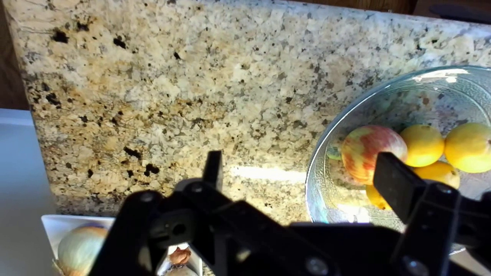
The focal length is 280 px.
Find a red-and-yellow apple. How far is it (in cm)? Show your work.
Pixel: (362, 150)
Opposite edges: (346, 169), (396, 133)
Size in pixels = √((396 - 346)² + (169 - 133)²) = 62 px
Actual size ≈ 7.9 cm
Depth = focal length × actual size / size in pixels = 280 × 7.9 / 62 = 35.7 cm
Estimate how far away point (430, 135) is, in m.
0.38
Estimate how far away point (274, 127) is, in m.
0.43
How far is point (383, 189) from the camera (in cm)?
15.2
